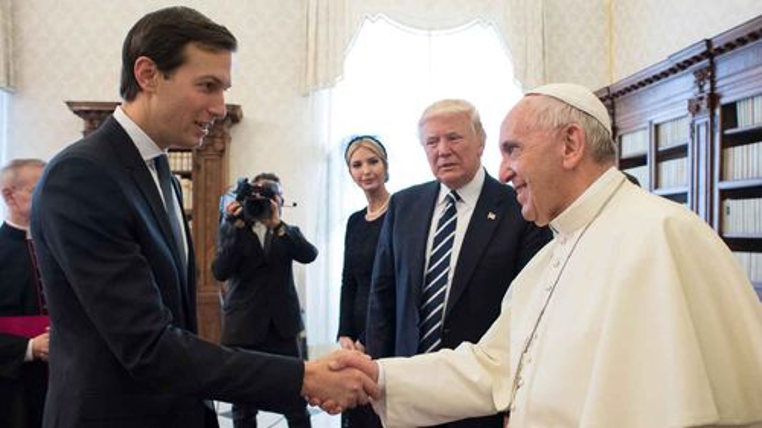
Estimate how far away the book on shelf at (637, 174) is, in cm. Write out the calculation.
Edge pixels: (623, 171), (648, 171)
Physical size ≈ 21.6 cm
Size in the image = 648 − 623 = 25 px
Focal length ≈ 640 px
Distance = focal length × physical size / size in the image = 640 × 21.6 / 25 = 553.0 cm
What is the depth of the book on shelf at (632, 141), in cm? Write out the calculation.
Edge pixels: (619, 143), (648, 143)
Physical size ≈ 24.4 cm
Size in the image = 648 − 619 = 29 px
Distance = focal length × physical size / size in the image = 640 × 24.4 / 29 = 538.5 cm
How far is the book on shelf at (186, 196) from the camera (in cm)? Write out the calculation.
Edge pixels: (184, 178), (190, 210)
Physical size ≈ 30.5 cm
Size in the image = √((190 − 184)² + (210 − 178)²) = 33 px
Distance = focal length × physical size / size in the image = 640 × 30.5 / 33 = 591.5 cm
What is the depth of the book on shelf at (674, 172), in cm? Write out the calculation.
Edge pixels: (672, 159), (672, 187)
Physical size ≈ 21.9 cm
Size in the image = 187 − 159 = 28 px
Distance = focal length × physical size / size in the image = 640 × 21.9 / 28 = 500.6 cm
